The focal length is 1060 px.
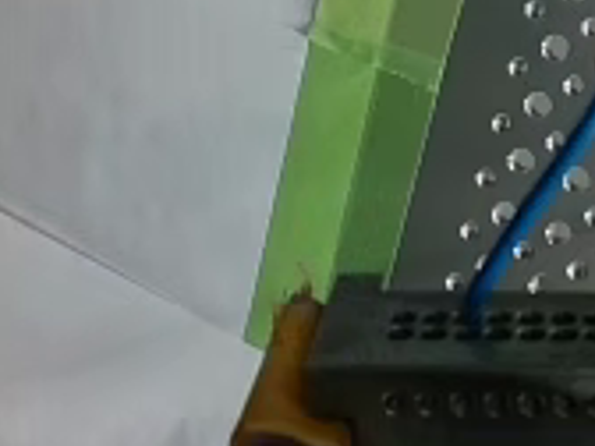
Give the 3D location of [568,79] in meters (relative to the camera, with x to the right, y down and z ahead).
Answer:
(0.088, -0.047, 0.341)

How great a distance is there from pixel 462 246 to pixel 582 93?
0.226ft

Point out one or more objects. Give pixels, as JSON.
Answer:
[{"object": "grey metal connector", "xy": [508, 330]}]

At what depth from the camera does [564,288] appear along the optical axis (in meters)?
0.357

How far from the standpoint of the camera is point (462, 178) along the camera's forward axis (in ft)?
1.196

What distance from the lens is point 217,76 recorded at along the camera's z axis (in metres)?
0.399

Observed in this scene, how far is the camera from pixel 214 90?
0.401m

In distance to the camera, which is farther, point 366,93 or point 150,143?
point 150,143

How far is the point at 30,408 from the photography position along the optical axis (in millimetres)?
478

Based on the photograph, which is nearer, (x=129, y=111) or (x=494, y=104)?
(x=494, y=104)

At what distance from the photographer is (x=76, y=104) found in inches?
16.98

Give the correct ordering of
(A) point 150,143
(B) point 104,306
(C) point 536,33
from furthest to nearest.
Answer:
1. (B) point 104,306
2. (A) point 150,143
3. (C) point 536,33

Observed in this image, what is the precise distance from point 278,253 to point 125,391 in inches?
3.78

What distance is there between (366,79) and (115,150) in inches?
4.32

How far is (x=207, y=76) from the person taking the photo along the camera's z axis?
40.1 cm

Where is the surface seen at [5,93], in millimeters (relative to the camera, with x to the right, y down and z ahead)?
(-113, -51, 447)

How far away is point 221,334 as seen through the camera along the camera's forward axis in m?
0.423

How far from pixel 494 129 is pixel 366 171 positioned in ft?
0.164
